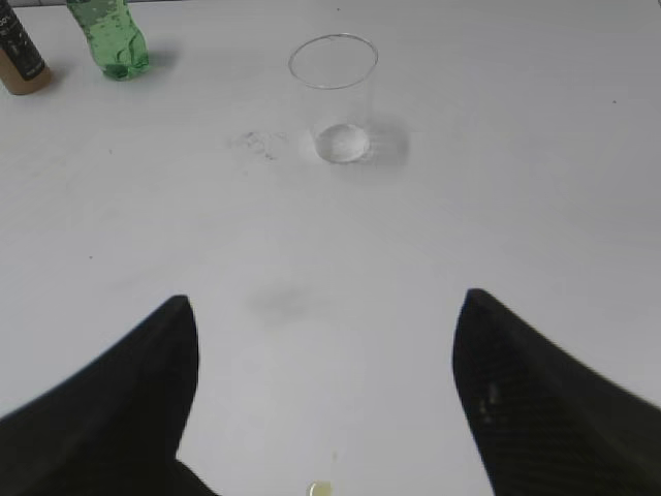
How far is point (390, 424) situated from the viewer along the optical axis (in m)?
0.322

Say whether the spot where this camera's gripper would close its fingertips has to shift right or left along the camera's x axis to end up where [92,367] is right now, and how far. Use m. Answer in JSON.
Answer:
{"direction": "left", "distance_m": 0.039}

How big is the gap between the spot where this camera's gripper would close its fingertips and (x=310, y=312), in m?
0.257

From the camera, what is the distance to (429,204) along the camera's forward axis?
0.426 metres

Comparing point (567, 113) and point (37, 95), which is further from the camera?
point (37, 95)

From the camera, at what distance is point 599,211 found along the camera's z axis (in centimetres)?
40.5

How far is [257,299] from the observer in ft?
1.266

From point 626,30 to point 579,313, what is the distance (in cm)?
35.6

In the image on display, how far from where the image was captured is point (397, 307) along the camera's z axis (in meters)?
0.371

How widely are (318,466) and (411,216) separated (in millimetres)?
203

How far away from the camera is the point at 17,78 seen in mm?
561

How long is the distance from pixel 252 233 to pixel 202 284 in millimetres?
59

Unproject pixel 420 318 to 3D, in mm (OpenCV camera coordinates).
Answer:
(63, 64, 363)

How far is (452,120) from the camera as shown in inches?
19.10

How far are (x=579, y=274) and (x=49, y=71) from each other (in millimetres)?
591

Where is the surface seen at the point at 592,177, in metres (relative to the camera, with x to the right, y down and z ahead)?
(0.216, -0.043, 0.426)

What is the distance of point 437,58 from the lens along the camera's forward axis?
0.545 metres

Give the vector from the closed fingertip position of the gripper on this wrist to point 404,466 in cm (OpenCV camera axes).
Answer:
(4.4, 11.7, 18.6)

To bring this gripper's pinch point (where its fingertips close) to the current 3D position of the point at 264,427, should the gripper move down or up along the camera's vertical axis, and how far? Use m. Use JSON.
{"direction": "down", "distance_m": 0.102}

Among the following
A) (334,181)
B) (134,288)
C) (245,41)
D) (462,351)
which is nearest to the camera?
(462,351)

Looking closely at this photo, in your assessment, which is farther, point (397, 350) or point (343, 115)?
point (343, 115)

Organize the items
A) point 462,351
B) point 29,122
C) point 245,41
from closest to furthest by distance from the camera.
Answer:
point 462,351 < point 29,122 < point 245,41

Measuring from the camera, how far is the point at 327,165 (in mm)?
464

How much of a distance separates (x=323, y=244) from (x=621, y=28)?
41.0 cm

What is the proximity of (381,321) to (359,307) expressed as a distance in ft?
0.064

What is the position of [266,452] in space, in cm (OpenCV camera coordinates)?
(-4.1, 14.0, 31.9)

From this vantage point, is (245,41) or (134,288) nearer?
(134,288)
